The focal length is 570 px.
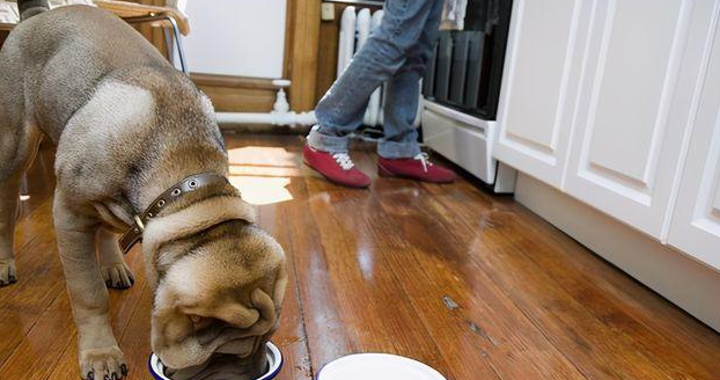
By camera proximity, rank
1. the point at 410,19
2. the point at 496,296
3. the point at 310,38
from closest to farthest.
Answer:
the point at 496,296 → the point at 410,19 → the point at 310,38

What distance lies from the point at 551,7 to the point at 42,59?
1592mm

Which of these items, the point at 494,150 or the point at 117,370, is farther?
the point at 494,150

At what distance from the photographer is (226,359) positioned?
2.61ft

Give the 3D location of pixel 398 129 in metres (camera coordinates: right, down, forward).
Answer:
(0.17, -0.27, 2.58)

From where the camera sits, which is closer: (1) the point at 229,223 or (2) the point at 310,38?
(1) the point at 229,223

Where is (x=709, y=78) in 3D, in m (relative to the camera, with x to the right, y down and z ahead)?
(0.79, -0.25, 1.31)

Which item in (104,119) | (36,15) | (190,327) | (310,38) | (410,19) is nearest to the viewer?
(190,327)

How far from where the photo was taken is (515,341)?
48.6 inches

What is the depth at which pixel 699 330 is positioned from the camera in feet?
4.43

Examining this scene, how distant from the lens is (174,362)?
2.51ft

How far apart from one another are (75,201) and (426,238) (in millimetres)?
1130

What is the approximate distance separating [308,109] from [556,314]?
2.39 meters

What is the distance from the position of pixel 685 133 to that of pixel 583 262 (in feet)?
1.69

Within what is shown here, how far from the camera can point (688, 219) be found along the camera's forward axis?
1.34m

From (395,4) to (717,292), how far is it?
1.46 m

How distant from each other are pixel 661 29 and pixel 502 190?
40.7 inches

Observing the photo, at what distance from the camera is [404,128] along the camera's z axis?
257cm

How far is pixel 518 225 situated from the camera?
80.1 inches

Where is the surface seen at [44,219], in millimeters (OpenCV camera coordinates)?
(-954, 89, 1727)

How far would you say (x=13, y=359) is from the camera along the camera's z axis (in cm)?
103

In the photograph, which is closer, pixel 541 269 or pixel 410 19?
pixel 541 269

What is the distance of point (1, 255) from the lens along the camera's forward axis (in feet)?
4.32
